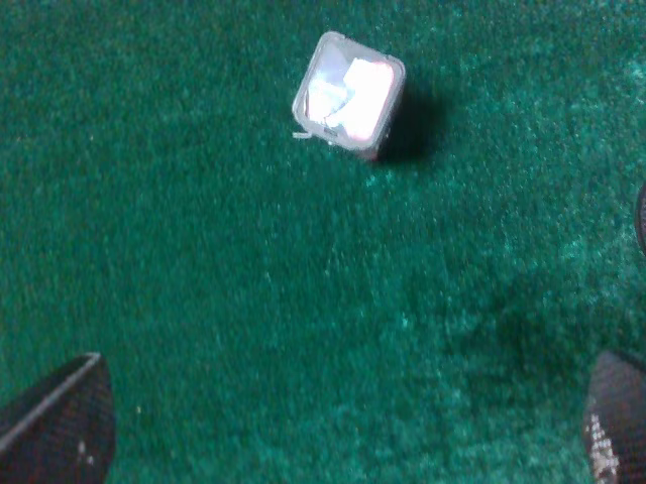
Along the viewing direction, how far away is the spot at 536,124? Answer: 34.7 cm
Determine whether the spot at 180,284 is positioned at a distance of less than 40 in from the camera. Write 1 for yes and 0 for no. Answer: 1
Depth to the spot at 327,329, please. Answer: 36.5 cm
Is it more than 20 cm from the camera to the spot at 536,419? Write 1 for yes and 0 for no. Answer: 1
